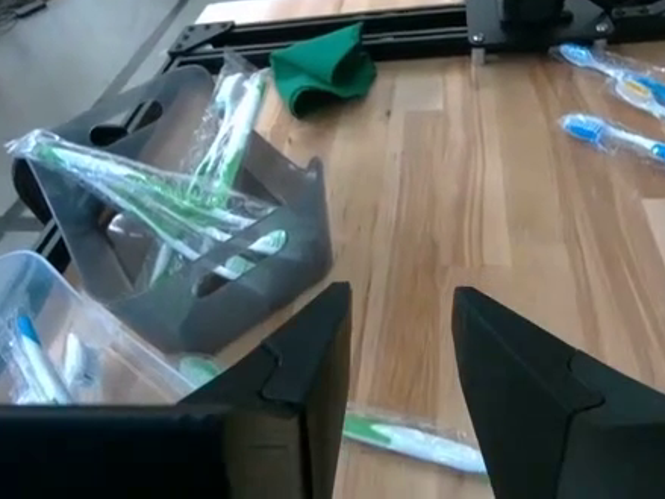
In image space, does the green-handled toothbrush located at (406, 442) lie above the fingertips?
no
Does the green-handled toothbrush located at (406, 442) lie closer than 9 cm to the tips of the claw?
no
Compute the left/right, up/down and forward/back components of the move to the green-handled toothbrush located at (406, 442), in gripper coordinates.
1.2 cm to the right / 12.2 cm down / 9.2 cm forward
